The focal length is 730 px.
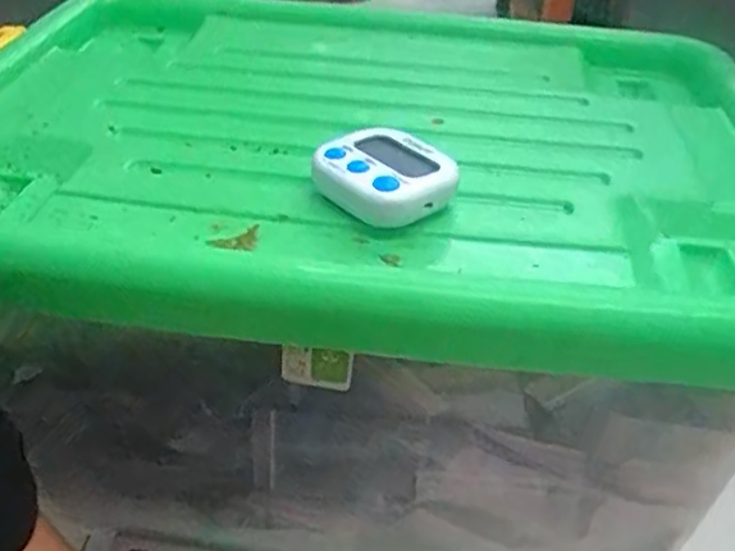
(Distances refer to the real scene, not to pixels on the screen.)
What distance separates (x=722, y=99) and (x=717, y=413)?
237 mm

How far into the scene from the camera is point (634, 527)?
1.389 ft

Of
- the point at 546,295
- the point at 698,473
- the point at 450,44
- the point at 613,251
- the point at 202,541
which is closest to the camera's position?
the point at 546,295

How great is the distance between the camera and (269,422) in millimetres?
402

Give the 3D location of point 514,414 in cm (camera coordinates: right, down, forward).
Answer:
(7.4, 7.0, 36.6)

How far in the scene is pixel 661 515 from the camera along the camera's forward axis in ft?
1.364

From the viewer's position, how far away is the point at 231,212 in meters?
0.364

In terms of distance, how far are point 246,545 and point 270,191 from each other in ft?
0.840

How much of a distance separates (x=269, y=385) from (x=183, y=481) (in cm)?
11.4

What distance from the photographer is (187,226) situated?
35.7cm

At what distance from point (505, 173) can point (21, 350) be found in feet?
0.934

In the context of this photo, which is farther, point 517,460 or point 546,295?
point 517,460

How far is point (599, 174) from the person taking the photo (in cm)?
40.7

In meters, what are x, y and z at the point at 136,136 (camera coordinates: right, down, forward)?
(-0.133, -0.080, 0.420)

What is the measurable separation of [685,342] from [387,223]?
14.1 cm

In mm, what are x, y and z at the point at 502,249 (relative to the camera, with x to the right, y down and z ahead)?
(65, -13, 349)

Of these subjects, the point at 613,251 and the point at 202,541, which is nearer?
the point at 613,251

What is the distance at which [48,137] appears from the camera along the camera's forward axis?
419mm

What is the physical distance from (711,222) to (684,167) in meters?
0.048

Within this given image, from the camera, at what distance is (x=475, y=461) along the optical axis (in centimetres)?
39.7

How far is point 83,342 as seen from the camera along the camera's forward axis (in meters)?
0.390

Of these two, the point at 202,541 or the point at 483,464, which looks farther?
the point at 202,541

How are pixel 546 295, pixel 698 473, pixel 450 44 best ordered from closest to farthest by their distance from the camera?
pixel 546 295 → pixel 698 473 → pixel 450 44
